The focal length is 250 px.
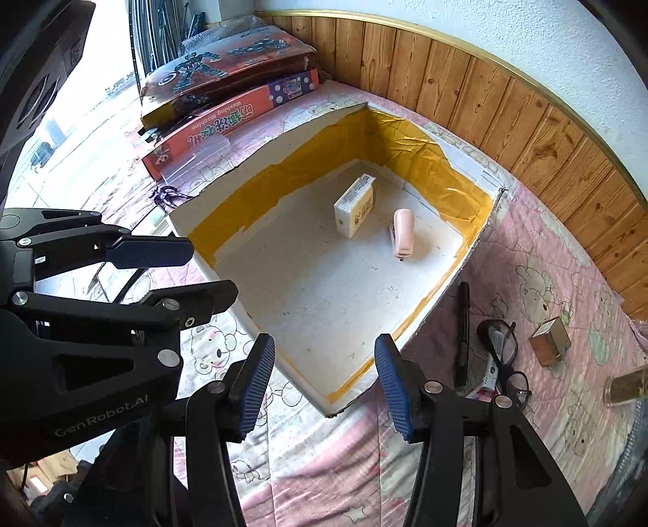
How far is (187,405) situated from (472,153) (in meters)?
0.599

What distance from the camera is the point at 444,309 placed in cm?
28.8

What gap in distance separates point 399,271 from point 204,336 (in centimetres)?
25.7

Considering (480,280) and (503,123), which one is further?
(503,123)

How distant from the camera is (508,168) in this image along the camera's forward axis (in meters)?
0.415

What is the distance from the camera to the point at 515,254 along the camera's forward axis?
0.322 m

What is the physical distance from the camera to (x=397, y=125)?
28.6cm

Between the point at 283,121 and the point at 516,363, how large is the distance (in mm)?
609

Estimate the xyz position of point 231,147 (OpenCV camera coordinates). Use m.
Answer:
(-0.182, -0.252, 0.423)

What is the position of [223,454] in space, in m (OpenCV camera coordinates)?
(-0.028, 0.049, 0.051)

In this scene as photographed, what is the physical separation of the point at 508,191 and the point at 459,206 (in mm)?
217

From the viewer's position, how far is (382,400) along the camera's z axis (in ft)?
0.802

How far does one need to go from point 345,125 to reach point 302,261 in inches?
7.95

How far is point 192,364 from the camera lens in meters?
0.256

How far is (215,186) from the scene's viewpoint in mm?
223

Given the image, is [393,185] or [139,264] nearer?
[139,264]

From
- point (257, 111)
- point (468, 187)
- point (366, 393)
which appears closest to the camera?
point (366, 393)

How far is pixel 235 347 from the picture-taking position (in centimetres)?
26.8

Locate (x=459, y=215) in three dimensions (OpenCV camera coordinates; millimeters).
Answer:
(194, -85, 311)

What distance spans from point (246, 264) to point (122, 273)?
0.724 feet

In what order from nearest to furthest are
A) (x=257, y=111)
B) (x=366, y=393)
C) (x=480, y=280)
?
(x=366, y=393) < (x=480, y=280) < (x=257, y=111)

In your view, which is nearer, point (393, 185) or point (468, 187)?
point (468, 187)

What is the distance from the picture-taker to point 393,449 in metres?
0.217
